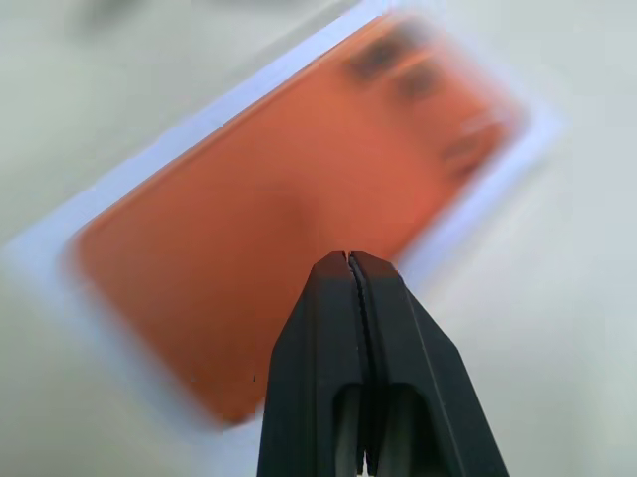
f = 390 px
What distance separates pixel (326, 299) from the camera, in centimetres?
7.1 cm.
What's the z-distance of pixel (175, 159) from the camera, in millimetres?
123 mm.
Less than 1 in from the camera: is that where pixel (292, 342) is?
No.
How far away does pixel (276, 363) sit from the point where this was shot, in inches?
2.5 in, roughly.
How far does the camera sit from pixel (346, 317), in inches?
Pixel (346, 317) sits about 2.7 in away.
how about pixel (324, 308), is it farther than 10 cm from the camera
No.
